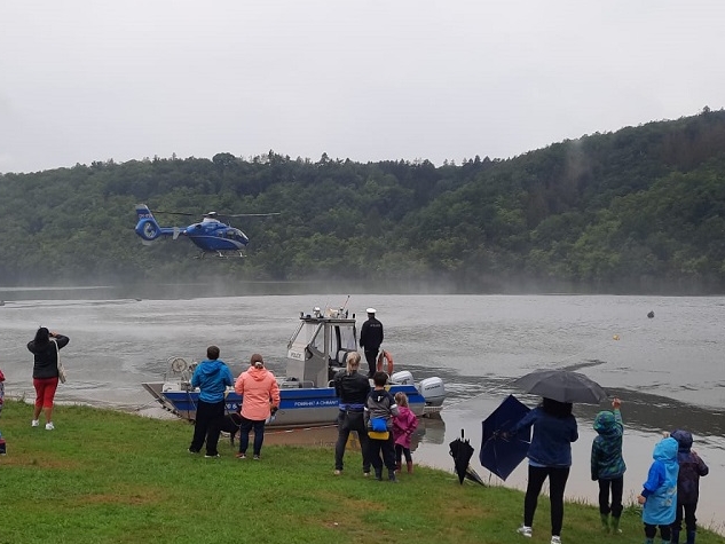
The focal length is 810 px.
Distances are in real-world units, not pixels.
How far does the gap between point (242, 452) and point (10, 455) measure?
3.05 metres

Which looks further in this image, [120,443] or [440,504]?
[120,443]

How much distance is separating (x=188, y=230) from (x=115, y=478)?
39149 millimetres

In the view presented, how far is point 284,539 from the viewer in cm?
718

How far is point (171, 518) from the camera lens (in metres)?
7.52

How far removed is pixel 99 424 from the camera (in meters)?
13.6

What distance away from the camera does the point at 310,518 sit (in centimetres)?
807

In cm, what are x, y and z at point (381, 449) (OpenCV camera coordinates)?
(25, 230, 1051)

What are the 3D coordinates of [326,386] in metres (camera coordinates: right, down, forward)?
(-0.74, 2.37, 16.66)

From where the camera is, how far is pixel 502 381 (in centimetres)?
2570

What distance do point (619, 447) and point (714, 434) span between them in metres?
10.6

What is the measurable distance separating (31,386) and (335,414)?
10.6 meters

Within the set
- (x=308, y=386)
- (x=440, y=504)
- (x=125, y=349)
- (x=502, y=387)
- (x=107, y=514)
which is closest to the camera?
(x=107, y=514)

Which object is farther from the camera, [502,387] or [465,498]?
[502,387]

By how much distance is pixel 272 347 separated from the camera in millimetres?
33220

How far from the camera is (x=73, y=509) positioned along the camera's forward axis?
7605mm

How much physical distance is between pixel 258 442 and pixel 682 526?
539 centimetres

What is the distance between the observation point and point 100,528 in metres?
7.00

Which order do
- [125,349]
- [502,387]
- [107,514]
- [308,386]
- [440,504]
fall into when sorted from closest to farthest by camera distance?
1. [107,514]
2. [440,504]
3. [308,386]
4. [502,387]
5. [125,349]

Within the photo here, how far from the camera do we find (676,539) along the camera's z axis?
8.57m

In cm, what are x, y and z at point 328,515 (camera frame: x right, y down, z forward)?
(-36, 250, 825)

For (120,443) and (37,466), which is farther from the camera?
(120,443)

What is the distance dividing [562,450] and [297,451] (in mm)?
5376
